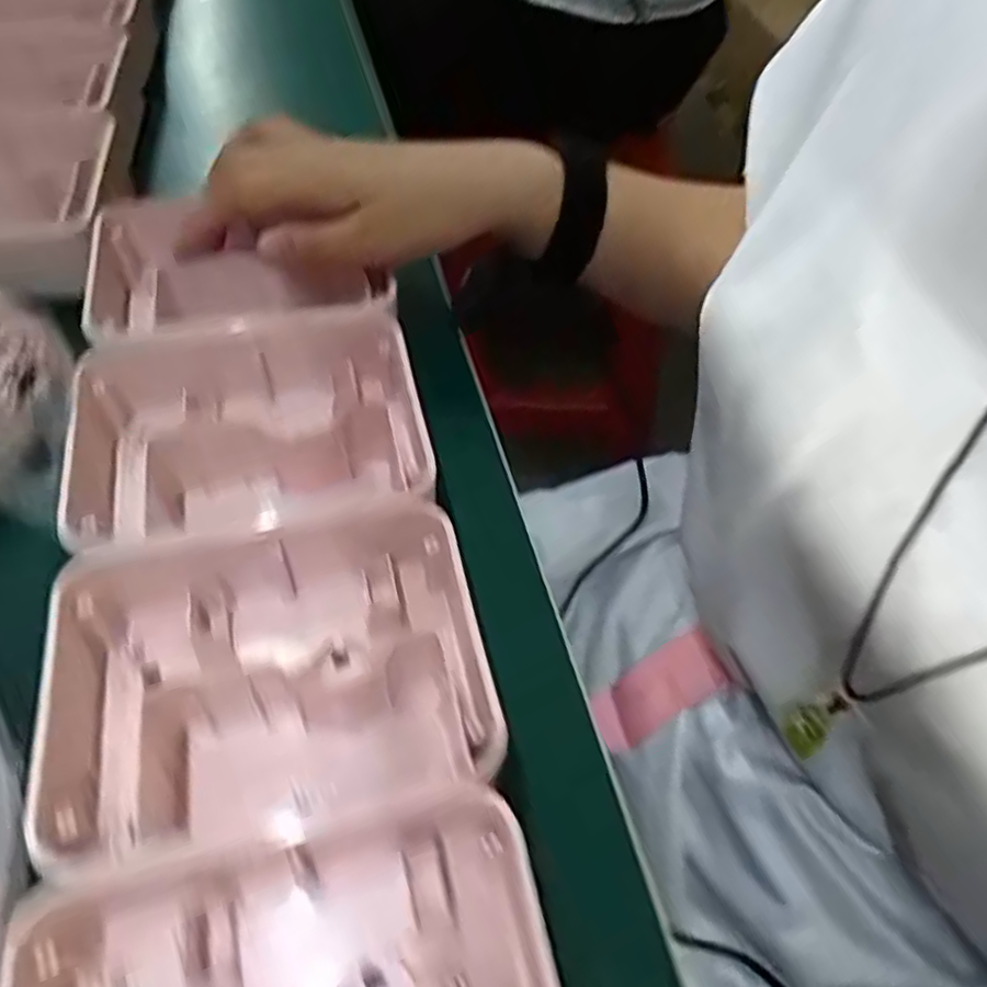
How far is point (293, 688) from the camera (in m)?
0.226
